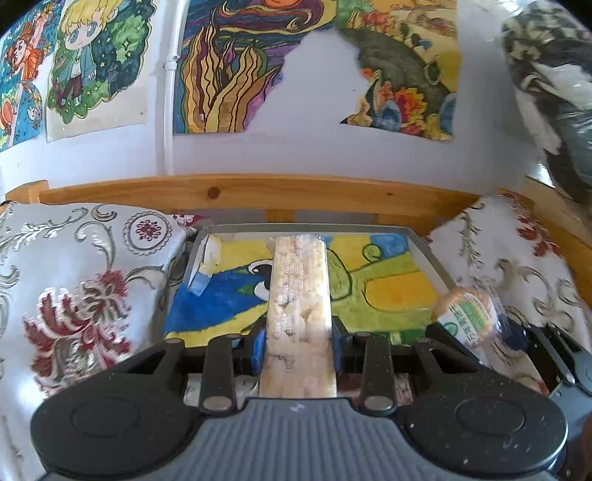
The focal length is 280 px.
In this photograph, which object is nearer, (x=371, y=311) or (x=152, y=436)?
(x=152, y=436)

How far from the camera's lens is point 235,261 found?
0.405m

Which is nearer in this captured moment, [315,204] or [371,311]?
[371,311]

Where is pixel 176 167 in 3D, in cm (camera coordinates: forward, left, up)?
(43.7, 21.8, 15.9)

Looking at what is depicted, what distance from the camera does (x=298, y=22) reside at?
13.39 inches

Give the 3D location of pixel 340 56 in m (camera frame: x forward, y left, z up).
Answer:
(0.377, -0.073, 0.347)

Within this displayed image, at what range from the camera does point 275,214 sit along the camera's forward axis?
43.7cm

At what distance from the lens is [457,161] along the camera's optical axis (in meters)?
0.490

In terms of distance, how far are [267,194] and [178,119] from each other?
21.2cm

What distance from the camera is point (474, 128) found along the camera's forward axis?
17.92 inches

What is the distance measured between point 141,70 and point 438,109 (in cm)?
56.3

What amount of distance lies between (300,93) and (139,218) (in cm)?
32.6

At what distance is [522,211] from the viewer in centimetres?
33.6

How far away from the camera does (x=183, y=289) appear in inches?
12.09

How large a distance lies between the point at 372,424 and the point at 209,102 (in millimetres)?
484

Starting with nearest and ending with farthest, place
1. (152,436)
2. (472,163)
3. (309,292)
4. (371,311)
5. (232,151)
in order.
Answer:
(152,436)
(309,292)
(371,311)
(232,151)
(472,163)

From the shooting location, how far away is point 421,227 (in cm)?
46.9

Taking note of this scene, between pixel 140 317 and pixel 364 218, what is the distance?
14.64 inches

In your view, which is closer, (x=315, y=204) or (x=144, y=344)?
(x=144, y=344)

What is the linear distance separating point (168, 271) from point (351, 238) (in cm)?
29.1

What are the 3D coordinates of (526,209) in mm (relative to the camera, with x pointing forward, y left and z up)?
(343, -390, 81)

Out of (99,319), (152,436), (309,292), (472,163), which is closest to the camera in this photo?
(152,436)

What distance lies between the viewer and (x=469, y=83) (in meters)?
0.405
